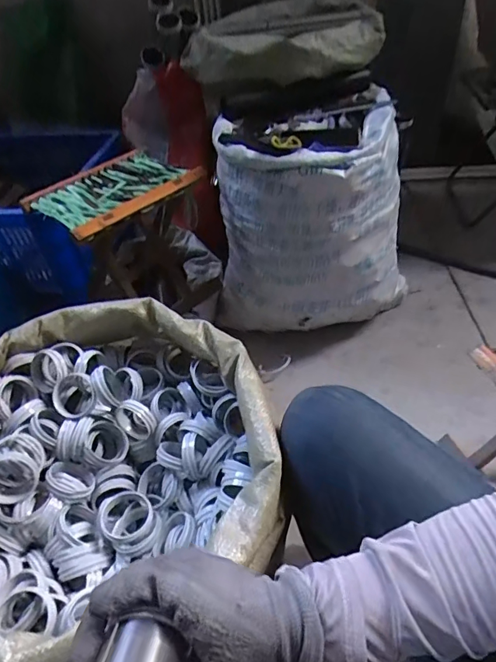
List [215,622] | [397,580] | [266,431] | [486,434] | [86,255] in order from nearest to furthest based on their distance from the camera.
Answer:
[215,622] → [397,580] → [266,431] → [486,434] → [86,255]

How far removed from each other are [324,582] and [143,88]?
122.3cm

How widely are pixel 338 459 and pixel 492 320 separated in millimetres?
939

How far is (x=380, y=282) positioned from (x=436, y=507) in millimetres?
740

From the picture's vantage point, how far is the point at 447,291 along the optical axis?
49.61 inches

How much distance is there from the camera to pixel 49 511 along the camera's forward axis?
530 mm

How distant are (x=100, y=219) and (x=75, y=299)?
14.96 inches

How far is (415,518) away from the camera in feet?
1.372

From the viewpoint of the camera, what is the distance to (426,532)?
0.336 metres

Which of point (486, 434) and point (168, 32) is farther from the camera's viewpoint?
point (168, 32)

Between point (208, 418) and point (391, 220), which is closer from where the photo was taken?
point (208, 418)

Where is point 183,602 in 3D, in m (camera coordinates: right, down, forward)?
(-0.040, 0.166, 0.276)

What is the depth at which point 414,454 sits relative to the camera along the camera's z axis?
0.445 m

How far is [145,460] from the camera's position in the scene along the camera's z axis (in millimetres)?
611

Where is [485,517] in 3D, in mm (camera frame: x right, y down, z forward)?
(174, 137, 330)

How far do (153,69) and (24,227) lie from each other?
58.7 centimetres

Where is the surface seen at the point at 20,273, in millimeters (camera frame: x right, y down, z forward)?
(-584, -147, 1155)

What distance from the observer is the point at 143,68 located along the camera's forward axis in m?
1.218

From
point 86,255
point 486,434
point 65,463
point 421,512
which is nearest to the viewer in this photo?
point 421,512

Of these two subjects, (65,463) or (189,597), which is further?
(65,463)

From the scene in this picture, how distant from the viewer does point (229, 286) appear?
1167mm

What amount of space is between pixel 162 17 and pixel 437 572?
1302 millimetres

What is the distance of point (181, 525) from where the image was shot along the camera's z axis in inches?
21.14
